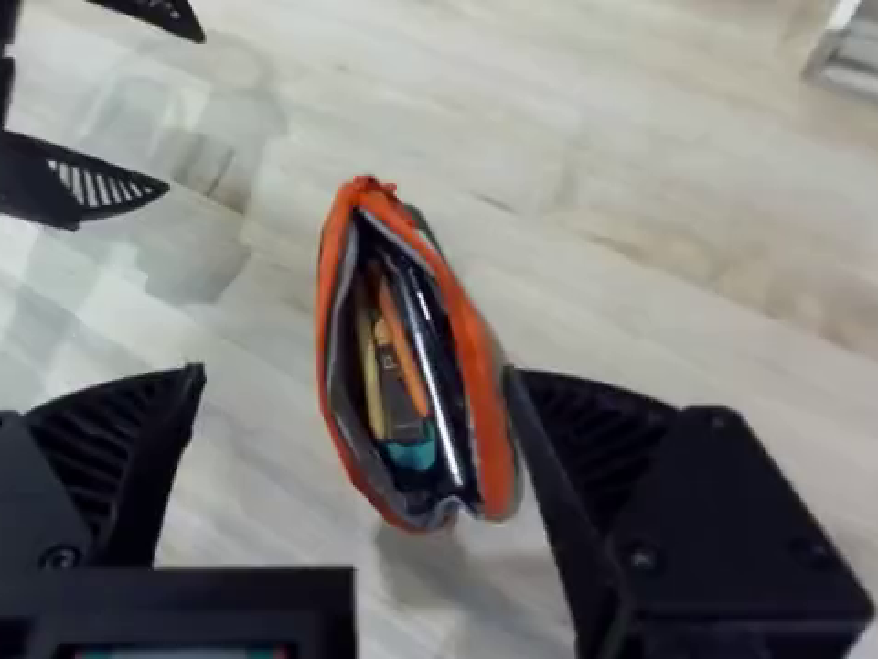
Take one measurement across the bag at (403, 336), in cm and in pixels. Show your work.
Real size ≈ 21.0 cm
Edge pixels: (379, 184), (434, 528)
Size in the image = sqrt((434 - 379)^2 + (528 - 184)^2) = 348 px
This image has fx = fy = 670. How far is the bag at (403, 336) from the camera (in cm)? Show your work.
Distance from the camera = focal length * real size / size in the image = 670 * 21.0 / 348 = 40.4 cm
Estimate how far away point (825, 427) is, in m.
0.391
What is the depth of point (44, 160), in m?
0.366
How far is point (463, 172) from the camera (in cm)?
49.3
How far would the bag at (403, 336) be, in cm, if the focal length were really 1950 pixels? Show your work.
Distance from the camera = focal length * real size / size in the image = 1950 * 21.0 / 348 = 117.7 cm
